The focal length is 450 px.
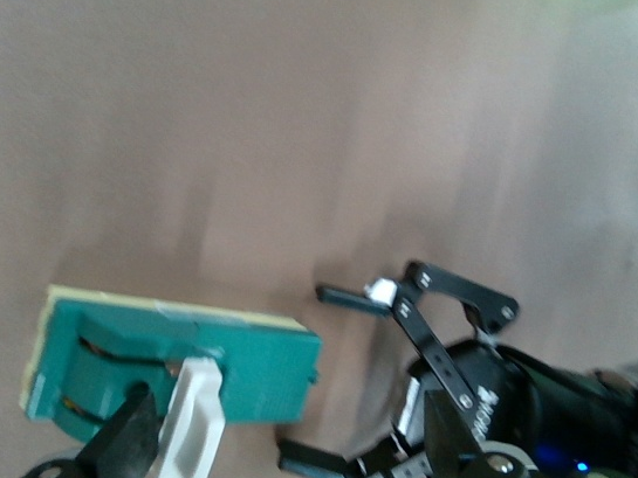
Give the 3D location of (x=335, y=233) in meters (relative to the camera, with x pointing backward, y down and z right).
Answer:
(-0.256, -0.003, 0.009)

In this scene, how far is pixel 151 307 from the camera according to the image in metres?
0.190

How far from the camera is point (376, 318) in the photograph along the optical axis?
0.285 meters

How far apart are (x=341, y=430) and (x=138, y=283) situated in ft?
0.531

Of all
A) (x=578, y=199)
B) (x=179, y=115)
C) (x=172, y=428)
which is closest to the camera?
(x=172, y=428)

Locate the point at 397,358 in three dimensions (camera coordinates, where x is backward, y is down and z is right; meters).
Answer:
(-0.303, 0.080, 0.052)

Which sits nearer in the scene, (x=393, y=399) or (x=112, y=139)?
(x=112, y=139)

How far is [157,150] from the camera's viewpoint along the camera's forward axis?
19.5 centimetres

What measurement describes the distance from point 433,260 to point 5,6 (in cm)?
25.8

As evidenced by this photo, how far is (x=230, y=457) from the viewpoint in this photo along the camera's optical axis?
0.790ft

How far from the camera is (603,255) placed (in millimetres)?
448

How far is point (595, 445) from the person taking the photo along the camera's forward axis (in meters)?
0.197

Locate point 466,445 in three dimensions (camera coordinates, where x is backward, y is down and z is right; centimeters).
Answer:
(-11.4, 5.2, 3.7)

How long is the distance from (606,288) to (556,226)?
135 mm

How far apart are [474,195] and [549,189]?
0.097 m

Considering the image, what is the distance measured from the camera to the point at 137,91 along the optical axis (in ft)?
0.611

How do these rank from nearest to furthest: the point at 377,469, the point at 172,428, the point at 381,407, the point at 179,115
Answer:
1. the point at 172,428
2. the point at 179,115
3. the point at 377,469
4. the point at 381,407

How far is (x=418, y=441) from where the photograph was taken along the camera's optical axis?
0.236 metres

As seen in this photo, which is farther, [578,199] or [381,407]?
[578,199]

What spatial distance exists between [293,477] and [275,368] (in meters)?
0.099

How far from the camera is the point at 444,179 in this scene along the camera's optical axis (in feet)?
0.981

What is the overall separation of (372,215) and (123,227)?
0.139 meters

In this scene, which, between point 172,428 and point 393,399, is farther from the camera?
point 393,399
